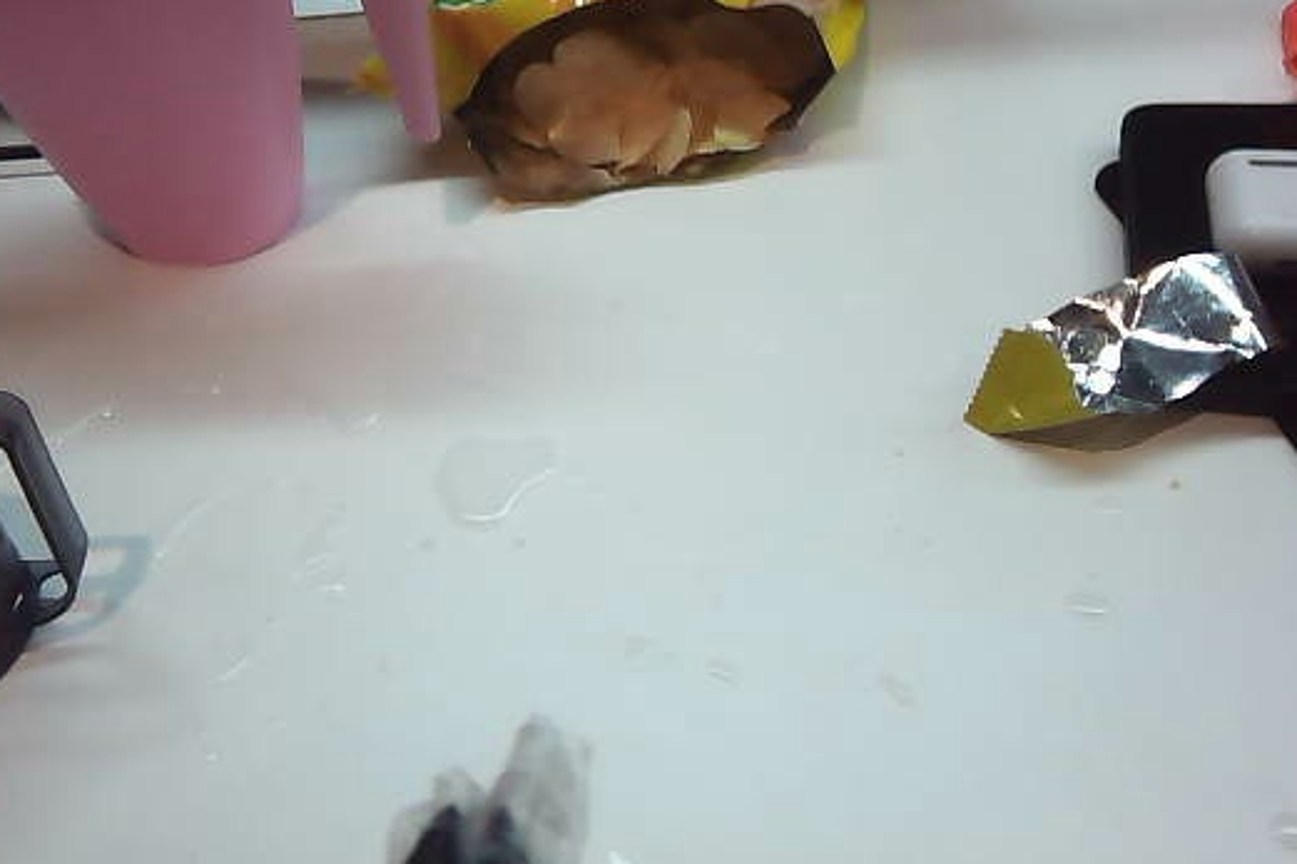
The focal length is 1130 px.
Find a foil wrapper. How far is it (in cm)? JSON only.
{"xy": [1094, 379], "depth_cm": 33.4}
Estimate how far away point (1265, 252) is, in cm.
36.3
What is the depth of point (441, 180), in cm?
51.1
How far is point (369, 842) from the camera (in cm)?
28.3
